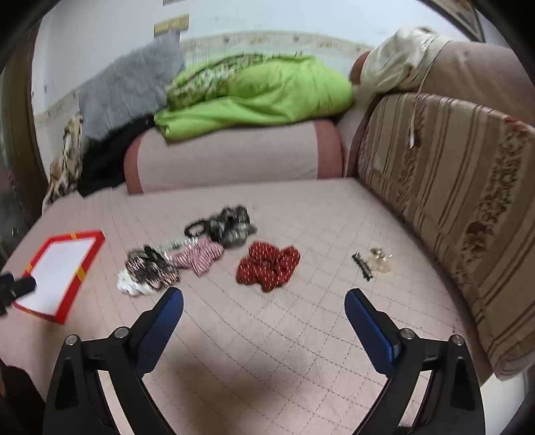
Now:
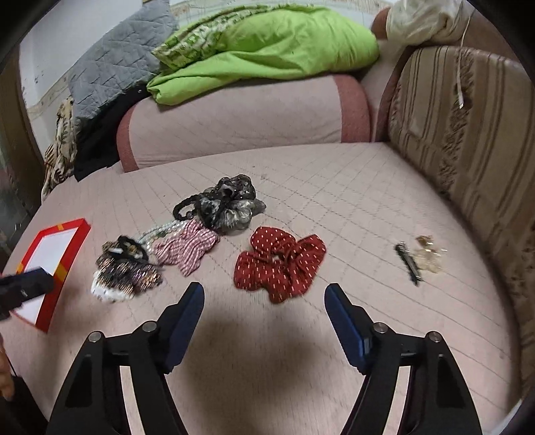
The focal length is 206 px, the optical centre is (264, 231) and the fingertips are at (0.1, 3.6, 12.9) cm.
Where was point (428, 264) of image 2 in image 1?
[378, 266]
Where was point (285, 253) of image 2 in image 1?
[272, 258]
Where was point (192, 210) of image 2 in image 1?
[201, 229]
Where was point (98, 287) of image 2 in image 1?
[128, 283]
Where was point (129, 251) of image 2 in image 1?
[154, 257]
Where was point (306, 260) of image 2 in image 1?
[286, 262]
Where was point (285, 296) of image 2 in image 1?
[273, 286]
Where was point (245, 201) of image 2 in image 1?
[243, 225]
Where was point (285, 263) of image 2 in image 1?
[272, 264]
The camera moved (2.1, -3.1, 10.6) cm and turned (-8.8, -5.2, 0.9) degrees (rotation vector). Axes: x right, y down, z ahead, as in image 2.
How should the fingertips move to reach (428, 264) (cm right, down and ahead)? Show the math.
Same point in image 1: (378, 266)
Lens distortion: too large to triangulate
Depth ~ 19.9 cm
Right of the camera ~ 21.0 cm
Down from the camera ~ 4.3 cm
Offset = (right, down, depth) - fingertips = (21.0, 4.3, 19.9) - (0.1, 3.6, 12.9) = (20.9, 0.7, 7.0) cm
Would the fingertips close on that exact spot? no
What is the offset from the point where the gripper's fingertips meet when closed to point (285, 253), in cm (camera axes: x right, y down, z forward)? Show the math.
Same point in image 1: (272, 258)
Lens distortion: small
Without the rotation = (272, 258) rotated by (8.8, 5.2, -0.9) degrees = (291, 226)
Disparity in y = 226 - 253 = -27 px
Pixels from centre = 226 - 231 = -5 px
Depth = (focal length * move down - pixels from centre * move ahead) / disparity = (206 * (-3.1) - (-5) * 10.6) / (-27) = (-638.6 - (-53)) / (-27) = -585.6 / (-27) = 21.7 cm
Right of the camera = (x - centre x) * depth / focal length = (285 - 264) * 21.7 / 206 = 2.2 cm
Down from the camera = (y - centre y) * depth / focal length = (253 - 231) * 21.7 / 206 = 2.3 cm
Offset = (right, down, depth) - fingertips = (2.2, 2.3, 21.7) - (0.1, 3.6, 12.9) = (2.1, -1.3, 8.8) cm
Would the fingertips close on that exact spot? no
